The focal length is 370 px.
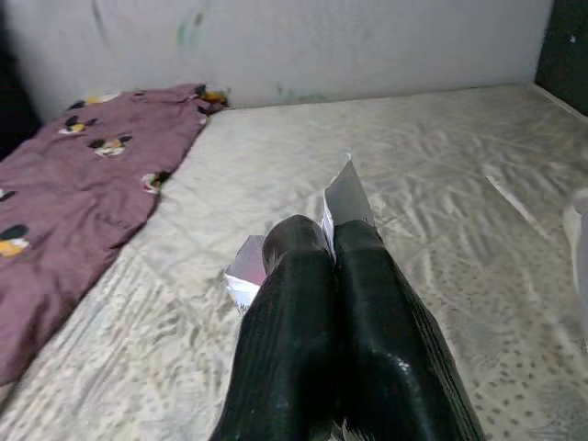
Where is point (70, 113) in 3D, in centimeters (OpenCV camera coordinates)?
(-77.0, -35.7, 129.2)

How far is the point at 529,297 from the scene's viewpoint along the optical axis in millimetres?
533

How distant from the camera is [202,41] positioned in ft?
4.014

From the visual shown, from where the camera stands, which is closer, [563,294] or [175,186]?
[563,294]

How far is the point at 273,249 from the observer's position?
85 millimetres

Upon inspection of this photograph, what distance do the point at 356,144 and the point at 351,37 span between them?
1.369 feet

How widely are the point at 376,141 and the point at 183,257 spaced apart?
57.1 centimetres

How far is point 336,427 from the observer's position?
2.62 inches

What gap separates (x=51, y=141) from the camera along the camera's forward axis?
117.6cm

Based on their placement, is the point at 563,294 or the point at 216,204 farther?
the point at 216,204

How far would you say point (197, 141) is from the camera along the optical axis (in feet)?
3.662

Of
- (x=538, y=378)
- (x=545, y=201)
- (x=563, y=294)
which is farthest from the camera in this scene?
(x=545, y=201)

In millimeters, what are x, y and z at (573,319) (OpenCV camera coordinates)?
(374, 136, 497)

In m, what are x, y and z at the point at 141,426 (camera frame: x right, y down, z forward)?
(-0.182, 0.252, 0.449)

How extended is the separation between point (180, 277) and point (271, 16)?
0.897 meters

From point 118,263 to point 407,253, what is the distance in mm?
529

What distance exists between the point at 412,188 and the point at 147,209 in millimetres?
578

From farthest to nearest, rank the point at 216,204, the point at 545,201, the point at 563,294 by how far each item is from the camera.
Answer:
the point at 216,204 → the point at 545,201 → the point at 563,294

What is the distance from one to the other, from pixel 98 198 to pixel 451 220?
30.29 inches

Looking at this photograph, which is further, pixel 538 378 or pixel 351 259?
pixel 538 378

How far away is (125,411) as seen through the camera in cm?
46.8

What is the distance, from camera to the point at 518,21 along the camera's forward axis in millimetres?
1073

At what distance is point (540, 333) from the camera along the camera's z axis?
1.587ft
